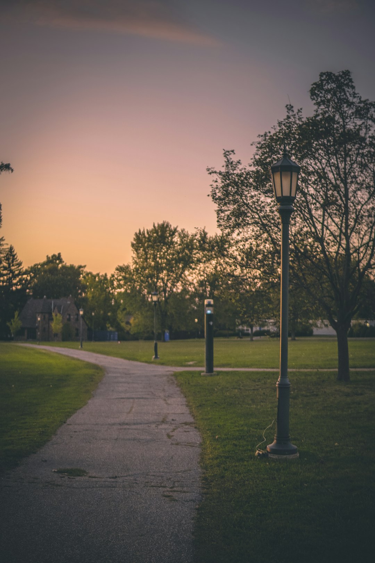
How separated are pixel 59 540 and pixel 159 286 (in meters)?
68.6

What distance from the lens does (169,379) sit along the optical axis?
18.2 meters

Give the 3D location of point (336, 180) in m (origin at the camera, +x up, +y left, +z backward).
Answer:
(3.35, -4.95, -16.11)

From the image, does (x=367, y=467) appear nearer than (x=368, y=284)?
Yes

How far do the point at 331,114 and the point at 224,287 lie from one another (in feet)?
23.0

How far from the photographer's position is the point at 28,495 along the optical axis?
5.35 metres

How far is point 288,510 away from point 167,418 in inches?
214

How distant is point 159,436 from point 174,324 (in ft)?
214

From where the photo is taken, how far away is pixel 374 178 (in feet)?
51.5

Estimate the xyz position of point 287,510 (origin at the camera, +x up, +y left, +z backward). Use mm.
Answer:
(-2374, -1040, -5043)

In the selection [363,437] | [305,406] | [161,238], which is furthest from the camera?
[161,238]

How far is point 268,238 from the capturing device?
17062mm

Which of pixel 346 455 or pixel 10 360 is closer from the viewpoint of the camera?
pixel 346 455

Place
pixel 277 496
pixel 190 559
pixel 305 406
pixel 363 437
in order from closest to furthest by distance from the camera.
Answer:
pixel 190 559 → pixel 277 496 → pixel 363 437 → pixel 305 406

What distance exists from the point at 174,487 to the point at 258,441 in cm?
276

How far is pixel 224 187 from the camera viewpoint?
56.4 ft

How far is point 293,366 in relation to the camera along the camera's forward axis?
76.5 ft

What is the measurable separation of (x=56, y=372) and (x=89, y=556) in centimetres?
1778

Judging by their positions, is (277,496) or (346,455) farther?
(346,455)

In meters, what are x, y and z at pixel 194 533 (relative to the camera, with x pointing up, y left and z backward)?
(-2.28, -0.06, -4.40)

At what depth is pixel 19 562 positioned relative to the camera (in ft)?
12.5

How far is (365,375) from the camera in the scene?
1838 centimetres

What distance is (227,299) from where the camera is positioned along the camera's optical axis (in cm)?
1934
